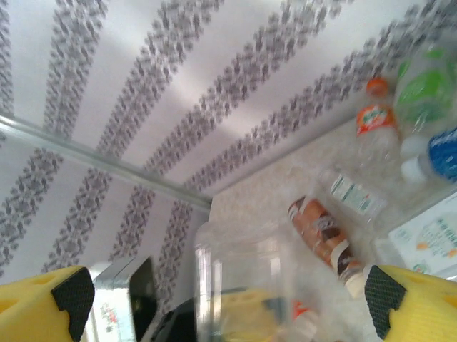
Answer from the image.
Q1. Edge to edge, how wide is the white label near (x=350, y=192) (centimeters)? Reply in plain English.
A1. The physical width of the white label near (x=350, y=192) comes out to 3.2 centimeters.

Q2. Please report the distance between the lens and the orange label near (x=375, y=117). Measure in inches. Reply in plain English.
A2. From the lens, the orange label near (x=375, y=117) is about 15.8 inches away.

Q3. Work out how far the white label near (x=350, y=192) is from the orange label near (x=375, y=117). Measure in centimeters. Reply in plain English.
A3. The distance from the white label near (x=350, y=192) to the orange label near (x=375, y=117) is 11.8 centimeters.

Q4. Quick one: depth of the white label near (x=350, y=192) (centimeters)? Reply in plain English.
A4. From where the picture was taken, the white label near (x=350, y=192) is about 38.1 centimeters away.

